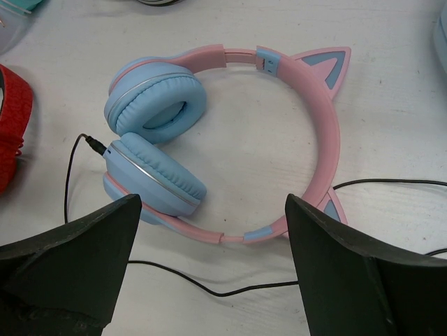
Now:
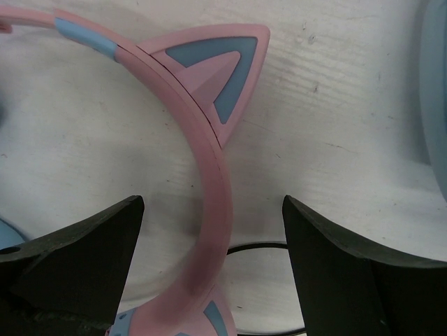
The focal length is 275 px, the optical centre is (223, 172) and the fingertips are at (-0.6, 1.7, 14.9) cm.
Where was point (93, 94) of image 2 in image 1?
[254, 97]
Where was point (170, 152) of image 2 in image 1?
[294, 123]
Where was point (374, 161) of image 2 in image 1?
[429, 117]
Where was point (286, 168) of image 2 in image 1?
[369, 127]
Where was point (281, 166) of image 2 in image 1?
[366, 126]
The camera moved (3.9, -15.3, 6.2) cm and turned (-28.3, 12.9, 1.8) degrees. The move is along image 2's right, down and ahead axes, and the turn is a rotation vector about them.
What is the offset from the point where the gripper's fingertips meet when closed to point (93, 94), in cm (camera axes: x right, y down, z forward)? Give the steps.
Same point in image 1: (254, 97)
Lens distortion: small
Without the rotation = (254, 97) rotated by (28.3, -12.9, -1.8) degrees = (184, -90)
Disparity in y = -90 - 94 = -184 px
Pixels from centre = -90 - 172 = -262 px
Depth = (focal length * move down - pixels from centre * move ahead) / disparity = (275 * (-15.3) - (-262) * 6.2) / (-184) = (-4207.5 - (-1624.4)) / (-184) = -2583.1 / (-184) = 14.0 cm
Right of the camera = (x - centre x) * depth / focal length = (93 - 223) * 14.0 / 275 = -6.6 cm
Down from the camera = (y - centre y) * depth / focal length = (94 - 172) * 14.0 / 275 = -4.0 cm
From the fingertips = (right, down, depth) - fingertips = (-6.6, -4.0, 14.0) - (-0.6, 1.7, 14.9) = (-6.0, -5.7, -0.9) cm
Would closing now pinch that exact spot? no
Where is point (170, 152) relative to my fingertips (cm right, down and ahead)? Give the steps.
Same point in image 1: (294, 123)
Lens distortion: small
Without the rotation = (294, 123) rotated by (28.3, -12.9, -1.8) degrees = (234, -43)
Disparity in y = -43 - 152 = -195 px
Pixels from centre = -43 - 172 = -215 px
Depth = (focal length * move down - pixels from centre * move ahead) / disparity = (275 * (-15.3) - (-215) * 6.2) / (-195) = (-4207.5 - (-1333)) / (-195) = -2874.5 / (-195) = 14.7 cm
Right of the camera = (x - centre x) * depth / focal length = (170 - 223) * 14.7 / 275 = -2.8 cm
Down from the camera = (y - centre y) * depth / focal length = (152 - 172) * 14.7 / 275 = -1.1 cm
From the fingertips = (right, down, depth) - fingertips = (-2.8, -1.1, 14.7) - (-0.6, 1.7, 14.9) = (-2.2, -2.8, -0.2) cm
Would closing now pinch that exact spot? no
